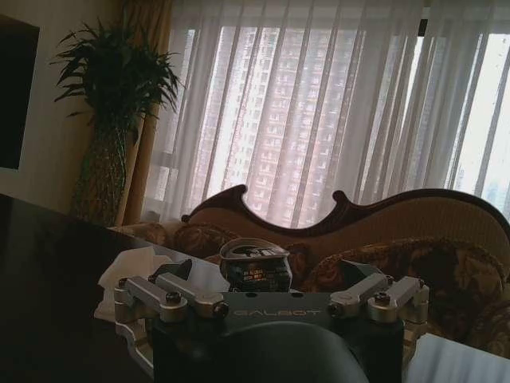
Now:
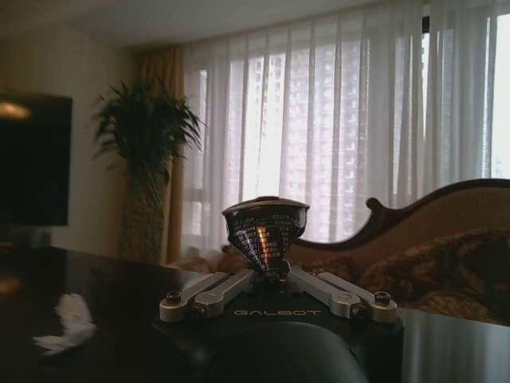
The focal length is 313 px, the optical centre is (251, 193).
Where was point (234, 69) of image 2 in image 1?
[224, 35]
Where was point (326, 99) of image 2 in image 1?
[312, 86]
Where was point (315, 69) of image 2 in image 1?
[307, 53]
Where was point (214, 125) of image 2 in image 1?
[194, 91]
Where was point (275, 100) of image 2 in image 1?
[262, 77]
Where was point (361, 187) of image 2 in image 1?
[331, 179]
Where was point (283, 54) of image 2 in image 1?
[277, 30]
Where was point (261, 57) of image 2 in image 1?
[254, 29]
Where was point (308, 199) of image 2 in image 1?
[277, 182]
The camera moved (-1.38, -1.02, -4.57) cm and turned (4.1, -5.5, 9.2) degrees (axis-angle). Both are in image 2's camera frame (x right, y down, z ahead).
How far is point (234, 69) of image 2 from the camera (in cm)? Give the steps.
Same point in image 1: (224, 35)
Lens distortion: small
Without the rotation = (224, 35) rotated by (-4.1, 5.5, -9.2) degrees = (232, 67)
Disparity in x = 232 - 234 = -2 px, too small to triangulate
Depth ≈ 268.7 cm
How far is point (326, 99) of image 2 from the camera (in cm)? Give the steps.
Same point in image 1: (312, 86)
Lens distortion: small
Without the rotation = (312, 86) rotated by (-4.1, 5.5, -9.2) degrees = (326, 98)
Disparity in y = 98 - 99 = -1 px, too small to triangulate
Depth ≈ 233.8 cm
